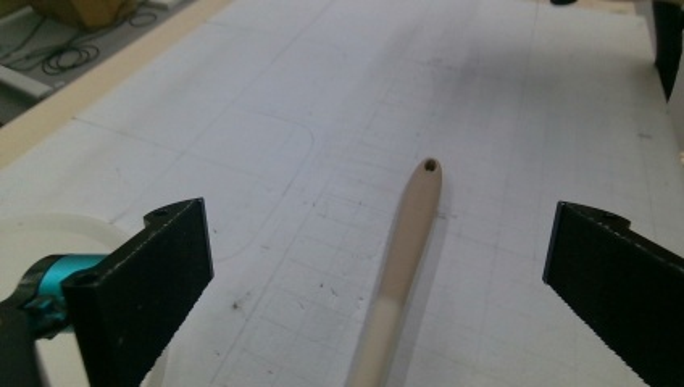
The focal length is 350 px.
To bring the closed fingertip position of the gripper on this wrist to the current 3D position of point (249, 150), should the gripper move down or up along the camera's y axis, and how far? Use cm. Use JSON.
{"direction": "up", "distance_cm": 4.1}

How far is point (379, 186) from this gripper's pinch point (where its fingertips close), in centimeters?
15.1

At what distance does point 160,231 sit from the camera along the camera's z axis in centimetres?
7.1

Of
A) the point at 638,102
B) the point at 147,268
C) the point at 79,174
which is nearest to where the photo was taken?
the point at 147,268

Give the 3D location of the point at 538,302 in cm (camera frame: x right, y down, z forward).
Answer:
(11.5, 6.4, 20.3)

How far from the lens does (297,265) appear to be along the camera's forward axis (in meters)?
0.221

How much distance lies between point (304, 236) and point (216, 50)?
0.914 feet

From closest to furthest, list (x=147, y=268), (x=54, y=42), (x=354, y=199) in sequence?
(x=147, y=268)
(x=354, y=199)
(x=54, y=42)

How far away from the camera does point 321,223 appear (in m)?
0.242

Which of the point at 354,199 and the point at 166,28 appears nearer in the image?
the point at 354,199

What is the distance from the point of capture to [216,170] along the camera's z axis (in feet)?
0.911

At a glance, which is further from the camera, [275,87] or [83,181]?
[275,87]

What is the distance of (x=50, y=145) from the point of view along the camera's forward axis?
0.301 meters

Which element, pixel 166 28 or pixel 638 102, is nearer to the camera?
pixel 638 102

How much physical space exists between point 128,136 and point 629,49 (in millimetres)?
525

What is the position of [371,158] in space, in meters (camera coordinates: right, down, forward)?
(0.025, -0.027, 0.282)

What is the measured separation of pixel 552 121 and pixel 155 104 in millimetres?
369

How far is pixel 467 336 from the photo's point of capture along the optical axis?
191mm

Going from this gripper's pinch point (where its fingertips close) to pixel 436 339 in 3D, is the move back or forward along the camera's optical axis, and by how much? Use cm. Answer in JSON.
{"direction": "forward", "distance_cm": 7.8}

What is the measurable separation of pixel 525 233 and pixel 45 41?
93.45 inches

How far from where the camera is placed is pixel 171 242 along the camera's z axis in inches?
2.93

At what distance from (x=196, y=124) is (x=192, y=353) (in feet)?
0.661

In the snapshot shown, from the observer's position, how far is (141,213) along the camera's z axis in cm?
25.0

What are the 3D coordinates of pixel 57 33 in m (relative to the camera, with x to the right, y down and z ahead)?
(-1.492, -0.840, 1.826)

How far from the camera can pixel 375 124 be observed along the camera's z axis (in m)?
0.308

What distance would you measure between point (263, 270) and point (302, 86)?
203 millimetres

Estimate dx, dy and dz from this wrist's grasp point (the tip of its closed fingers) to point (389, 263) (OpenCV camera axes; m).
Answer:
(0.019, 0.037, 0.103)
